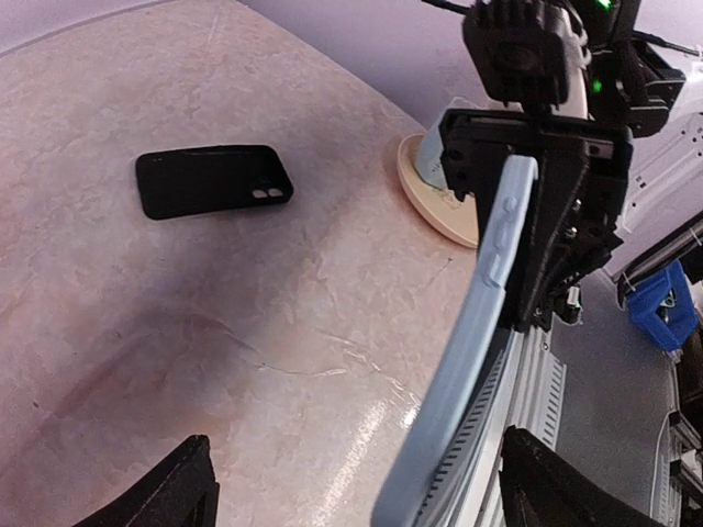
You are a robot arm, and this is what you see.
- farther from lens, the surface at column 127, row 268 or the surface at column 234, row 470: The surface at column 127, row 268.
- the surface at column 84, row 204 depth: 278 mm.
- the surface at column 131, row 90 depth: 368 mm.
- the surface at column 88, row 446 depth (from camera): 195 mm.
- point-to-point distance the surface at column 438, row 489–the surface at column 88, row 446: 231 mm.
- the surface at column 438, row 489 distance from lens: 92 mm.
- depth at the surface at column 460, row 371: 102 mm.
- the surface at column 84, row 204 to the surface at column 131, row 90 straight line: 176 mm.
